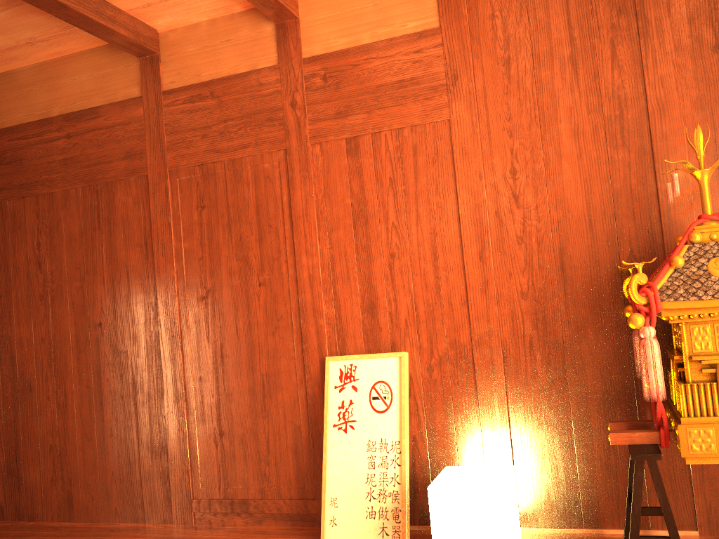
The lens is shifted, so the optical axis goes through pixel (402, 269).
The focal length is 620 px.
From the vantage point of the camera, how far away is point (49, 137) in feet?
11.3

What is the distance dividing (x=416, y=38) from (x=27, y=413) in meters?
2.89

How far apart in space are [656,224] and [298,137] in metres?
1.65

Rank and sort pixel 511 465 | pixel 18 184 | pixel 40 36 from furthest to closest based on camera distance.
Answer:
pixel 18 184
pixel 40 36
pixel 511 465

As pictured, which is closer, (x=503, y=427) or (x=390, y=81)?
(x=503, y=427)

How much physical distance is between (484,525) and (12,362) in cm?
282

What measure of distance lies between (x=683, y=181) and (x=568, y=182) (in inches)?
17.3

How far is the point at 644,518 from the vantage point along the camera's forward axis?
8.07 ft

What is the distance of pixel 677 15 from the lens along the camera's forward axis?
2472 millimetres

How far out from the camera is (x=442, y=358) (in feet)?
8.95

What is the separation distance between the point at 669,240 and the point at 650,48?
774 mm

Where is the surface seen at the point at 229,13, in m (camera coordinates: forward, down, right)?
(3.10, -1.28, -0.87)

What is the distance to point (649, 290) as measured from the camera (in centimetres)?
195

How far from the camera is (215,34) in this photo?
3.13m

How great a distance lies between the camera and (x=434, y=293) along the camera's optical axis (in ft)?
9.02

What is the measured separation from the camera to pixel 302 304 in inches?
116

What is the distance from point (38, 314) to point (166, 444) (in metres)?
1.07

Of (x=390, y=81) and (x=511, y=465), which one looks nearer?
(x=511, y=465)

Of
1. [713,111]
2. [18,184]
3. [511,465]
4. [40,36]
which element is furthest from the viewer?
[18,184]

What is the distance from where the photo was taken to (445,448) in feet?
8.90

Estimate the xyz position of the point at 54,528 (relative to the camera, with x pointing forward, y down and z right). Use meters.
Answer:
(3.24, 1.35, -1.82)

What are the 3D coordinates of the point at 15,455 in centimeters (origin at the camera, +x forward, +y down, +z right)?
(346, 103, -216)

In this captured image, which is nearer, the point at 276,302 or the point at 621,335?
the point at 621,335
